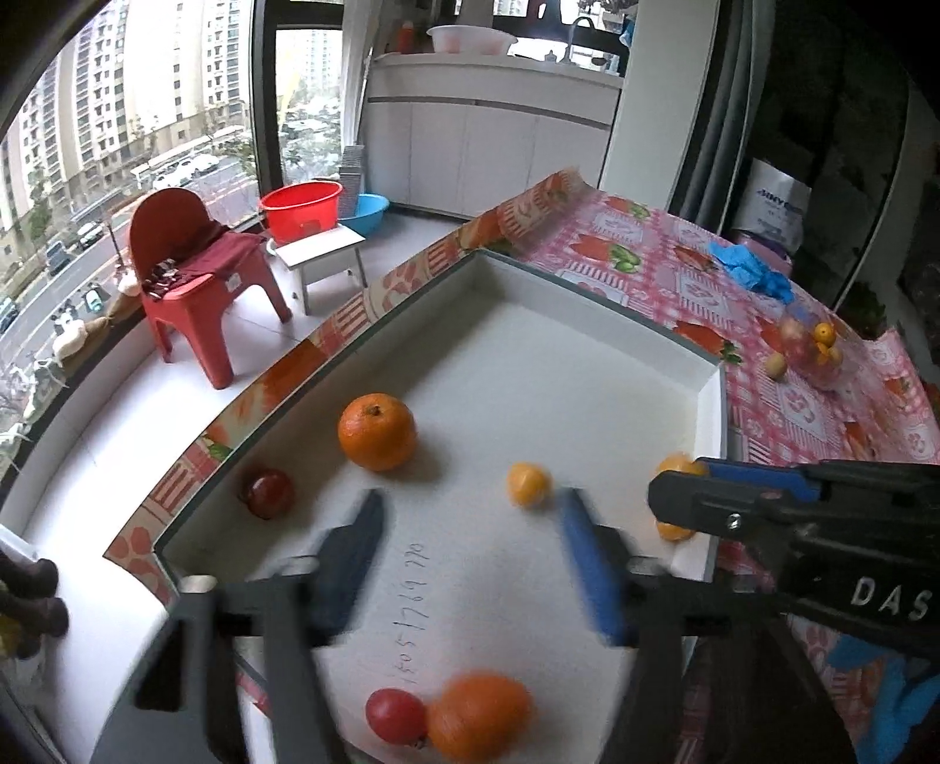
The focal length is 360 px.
farthest of the shallow white box @ (714, 412) and the dark red fruit @ (269, 492): shallow white box
breadth of the small yellow-orange fruit @ (529, 483) (mm): 23
